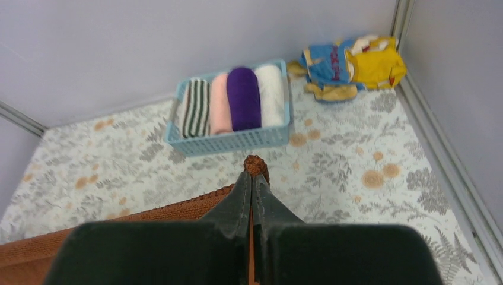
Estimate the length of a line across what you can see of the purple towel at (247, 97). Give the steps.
Real size ≈ 6.9 cm
Edges: (228, 100), (259, 96)
Apparent size = sqrt((259 - 228)^2 + (100 - 96)^2) = 31 px
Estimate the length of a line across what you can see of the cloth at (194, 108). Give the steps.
Real size ≈ 6.5 cm
Edges: (183, 108), (209, 108)
Apparent size = 209 - 183 = 26 px
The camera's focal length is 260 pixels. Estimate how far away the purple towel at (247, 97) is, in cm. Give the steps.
Distance from the camera = focal length * real size / apparent size = 260 * 6.9 / 31 = 57.9 cm
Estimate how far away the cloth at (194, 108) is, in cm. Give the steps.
Distance from the camera = focal length * real size / apparent size = 260 * 6.5 / 26 = 65.0 cm
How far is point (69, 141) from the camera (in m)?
0.83
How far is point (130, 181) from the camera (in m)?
0.67
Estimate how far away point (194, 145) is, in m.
0.61
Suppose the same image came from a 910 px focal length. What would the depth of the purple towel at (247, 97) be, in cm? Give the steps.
Distance from the camera = focal length * real size / apparent size = 910 * 6.9 / 31 = 202.5 cm
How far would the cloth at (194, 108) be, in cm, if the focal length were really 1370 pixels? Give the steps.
Distance from the camera = focal length * real size / apparent size = 1370 * 6.5 / 26 = 342.5 cm
